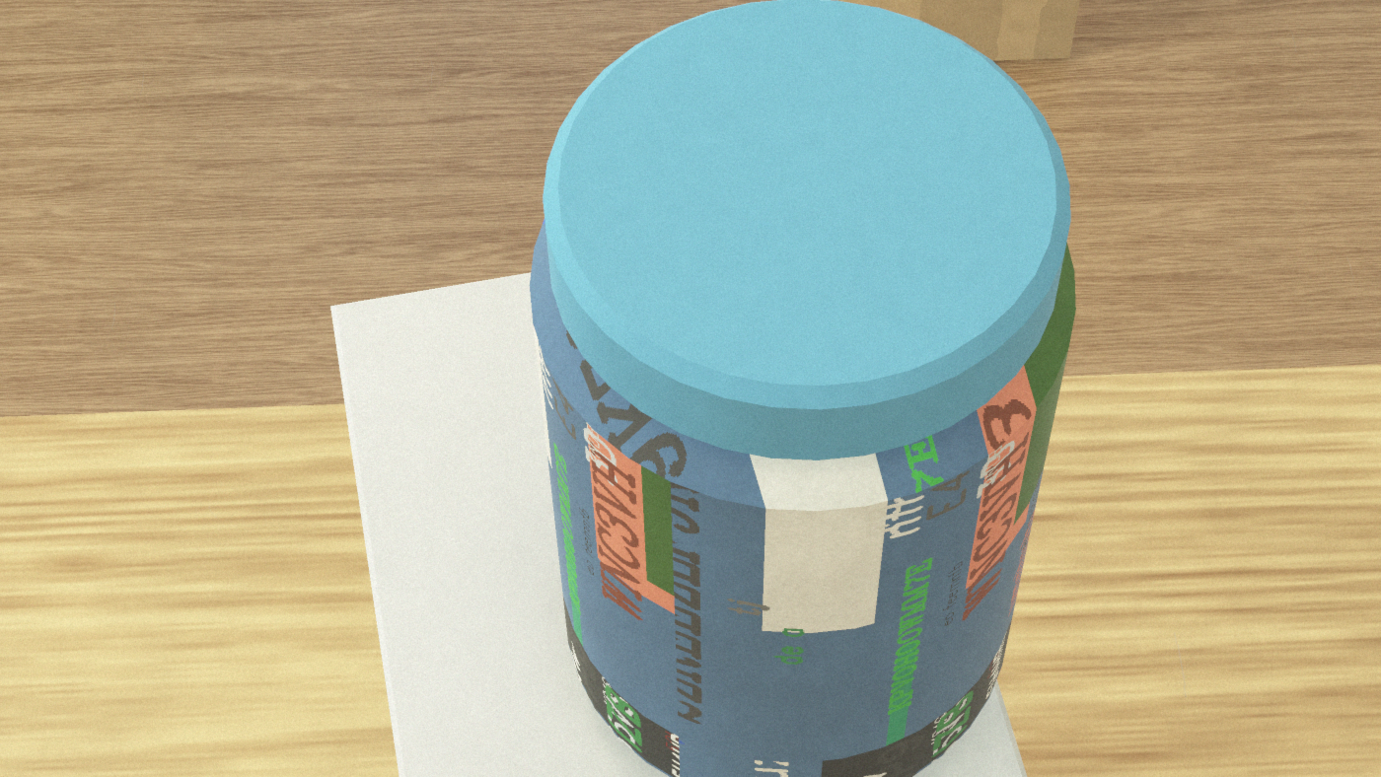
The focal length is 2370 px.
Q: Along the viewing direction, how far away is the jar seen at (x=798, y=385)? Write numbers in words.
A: Twenty-eight centimetres.
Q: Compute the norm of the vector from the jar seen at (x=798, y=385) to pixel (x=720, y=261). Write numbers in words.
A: Two centimetres.
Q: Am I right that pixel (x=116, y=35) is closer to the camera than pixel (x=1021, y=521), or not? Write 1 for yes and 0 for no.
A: 0
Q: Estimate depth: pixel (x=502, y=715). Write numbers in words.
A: Thirty-eight centimetres.
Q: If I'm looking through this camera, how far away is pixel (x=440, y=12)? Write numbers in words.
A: One hundred eighty-six centimetres.
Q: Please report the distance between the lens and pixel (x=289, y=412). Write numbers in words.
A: Seventy-six centimetres.
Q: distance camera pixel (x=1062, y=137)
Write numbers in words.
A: One hundred seventy-eight centimetres.
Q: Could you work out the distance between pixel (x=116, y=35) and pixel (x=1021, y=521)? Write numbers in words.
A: One hundred sixty-three centimetres.
